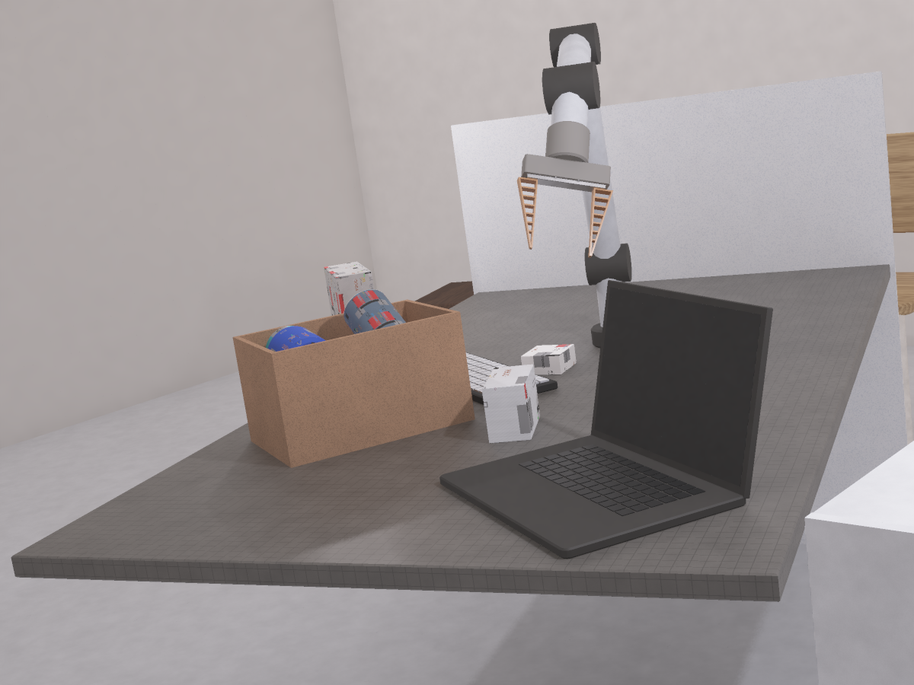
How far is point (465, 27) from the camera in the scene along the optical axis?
562.0cm

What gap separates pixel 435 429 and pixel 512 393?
0.18m

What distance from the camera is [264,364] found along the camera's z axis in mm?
1838

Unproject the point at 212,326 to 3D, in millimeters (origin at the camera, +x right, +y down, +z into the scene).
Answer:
(-1097, -70, 5689)

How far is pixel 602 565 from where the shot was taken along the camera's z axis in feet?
4.31

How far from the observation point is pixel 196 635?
2912 millimetres

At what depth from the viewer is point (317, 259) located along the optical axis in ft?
20.11

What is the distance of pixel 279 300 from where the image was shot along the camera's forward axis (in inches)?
234.87

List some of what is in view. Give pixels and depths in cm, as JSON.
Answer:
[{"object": "box", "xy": [511, 403], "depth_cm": 178.9}]

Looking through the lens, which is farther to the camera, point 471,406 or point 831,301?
point 831,301

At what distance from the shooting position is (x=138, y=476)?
430.3 centimetres

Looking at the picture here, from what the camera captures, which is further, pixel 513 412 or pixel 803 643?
pixel 803 643

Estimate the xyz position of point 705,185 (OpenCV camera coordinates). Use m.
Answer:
(0.556, -0.352, 2.830)

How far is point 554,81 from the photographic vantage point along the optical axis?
73.22 inches

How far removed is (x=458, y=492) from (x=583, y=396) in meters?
0.45

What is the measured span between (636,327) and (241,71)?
14.602ft

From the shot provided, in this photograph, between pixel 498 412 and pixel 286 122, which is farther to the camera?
pixel 286 122

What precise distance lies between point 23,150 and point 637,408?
3.97 metres
